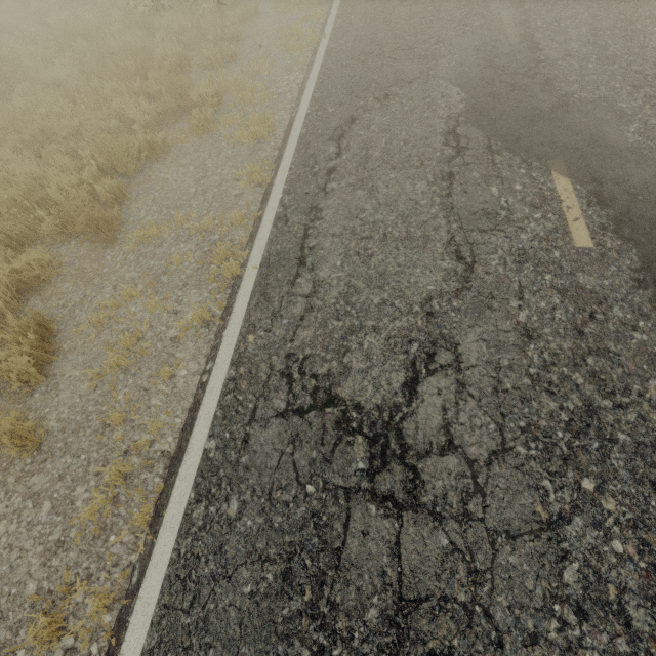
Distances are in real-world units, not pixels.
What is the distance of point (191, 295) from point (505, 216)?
152 inches

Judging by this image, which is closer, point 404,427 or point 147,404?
point 404,427

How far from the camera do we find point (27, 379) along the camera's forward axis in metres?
3.50

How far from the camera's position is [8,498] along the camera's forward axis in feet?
10.1

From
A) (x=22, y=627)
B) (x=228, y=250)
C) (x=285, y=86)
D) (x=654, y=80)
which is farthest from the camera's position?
(x=285, y=86)

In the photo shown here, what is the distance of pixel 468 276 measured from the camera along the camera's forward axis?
343 centimetres

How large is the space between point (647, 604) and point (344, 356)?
8.46 ft

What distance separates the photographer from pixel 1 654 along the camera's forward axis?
2.49 metres

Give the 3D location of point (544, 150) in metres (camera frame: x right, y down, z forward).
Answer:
(2.83, -2.33, 4.29)

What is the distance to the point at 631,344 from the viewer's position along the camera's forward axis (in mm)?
2857

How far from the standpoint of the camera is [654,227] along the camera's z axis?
3482mm

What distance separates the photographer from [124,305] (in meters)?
4.12

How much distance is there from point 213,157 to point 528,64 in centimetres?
547

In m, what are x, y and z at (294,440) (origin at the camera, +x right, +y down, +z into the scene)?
(-0.29, 0.97, 2.84)

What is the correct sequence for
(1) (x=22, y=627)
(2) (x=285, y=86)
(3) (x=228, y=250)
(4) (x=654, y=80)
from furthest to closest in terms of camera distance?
(2) (x=285, y=86) → (4) (x=654, y=80) → (3) (x=228, y=250) → (1) (x=22, y=627)

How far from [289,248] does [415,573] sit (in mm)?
3389

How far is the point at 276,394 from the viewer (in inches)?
121

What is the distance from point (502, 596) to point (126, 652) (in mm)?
2599

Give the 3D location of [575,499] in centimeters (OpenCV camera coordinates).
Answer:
(177, 123, 234)

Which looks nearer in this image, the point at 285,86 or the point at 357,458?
the point at 357,458

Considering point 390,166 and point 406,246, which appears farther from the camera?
point 390,166

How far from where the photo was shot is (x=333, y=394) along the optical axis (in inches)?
118

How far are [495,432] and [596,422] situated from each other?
0.77m
